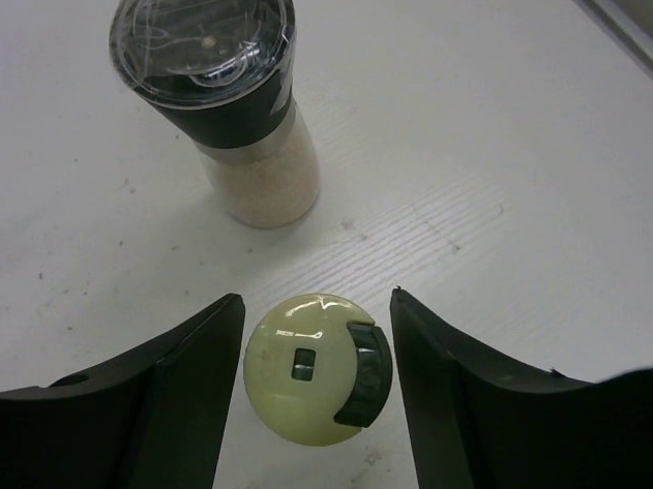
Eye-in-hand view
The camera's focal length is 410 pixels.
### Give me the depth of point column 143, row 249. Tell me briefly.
About 25.3 cm.

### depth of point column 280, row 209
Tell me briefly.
Its depth is about 22.9 cm.

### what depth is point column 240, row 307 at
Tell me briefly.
Somewhere near 14.4 cm.

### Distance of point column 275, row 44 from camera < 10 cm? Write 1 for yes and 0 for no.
0

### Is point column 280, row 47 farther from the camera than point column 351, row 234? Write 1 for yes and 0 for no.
0

